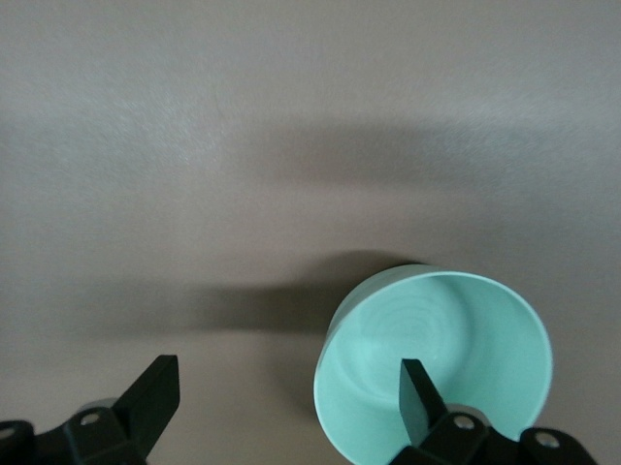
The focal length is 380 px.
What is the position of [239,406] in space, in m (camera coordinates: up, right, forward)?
(-0.106, -0.046, 0.234)

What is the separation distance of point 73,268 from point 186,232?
6.7 centimetres

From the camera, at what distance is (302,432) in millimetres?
242

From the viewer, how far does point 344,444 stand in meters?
0.195

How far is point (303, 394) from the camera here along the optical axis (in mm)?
235

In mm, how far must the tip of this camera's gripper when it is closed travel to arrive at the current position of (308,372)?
71

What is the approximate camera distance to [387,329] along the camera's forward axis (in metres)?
0.226

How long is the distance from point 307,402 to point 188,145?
0.555ft

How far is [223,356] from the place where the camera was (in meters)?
0.225

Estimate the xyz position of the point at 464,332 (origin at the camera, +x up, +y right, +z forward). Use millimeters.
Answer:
(-59, 92, 229)

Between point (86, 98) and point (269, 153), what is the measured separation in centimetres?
9.4

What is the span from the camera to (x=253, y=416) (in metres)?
0.236

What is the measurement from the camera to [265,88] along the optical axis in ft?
0.625

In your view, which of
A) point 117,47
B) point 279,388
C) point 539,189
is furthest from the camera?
point 279,388

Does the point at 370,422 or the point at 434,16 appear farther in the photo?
the point at 370,422

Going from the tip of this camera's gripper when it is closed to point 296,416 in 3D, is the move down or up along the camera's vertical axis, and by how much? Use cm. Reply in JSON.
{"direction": "down", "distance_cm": 5.2}

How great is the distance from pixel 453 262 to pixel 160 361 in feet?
0.536

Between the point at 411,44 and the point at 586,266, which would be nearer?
the point at 411,44

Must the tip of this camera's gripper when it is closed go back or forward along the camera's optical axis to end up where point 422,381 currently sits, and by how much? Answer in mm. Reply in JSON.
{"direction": "back", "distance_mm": 35}

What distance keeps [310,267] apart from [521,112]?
14.2 centimetres

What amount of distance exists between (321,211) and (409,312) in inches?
3.20

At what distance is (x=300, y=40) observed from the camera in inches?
7.32

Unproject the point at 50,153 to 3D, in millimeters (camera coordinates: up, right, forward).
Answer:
(43, -135, 191)

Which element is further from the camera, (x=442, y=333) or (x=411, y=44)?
(x=442, y=333)

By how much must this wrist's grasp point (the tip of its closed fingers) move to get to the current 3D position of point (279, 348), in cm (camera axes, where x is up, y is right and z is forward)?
(-0.5, -1.0, 6.2)

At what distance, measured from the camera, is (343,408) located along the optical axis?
217mm

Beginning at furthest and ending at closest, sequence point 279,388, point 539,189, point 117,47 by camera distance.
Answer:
point 279,388 > point 539,189 > point 117,47
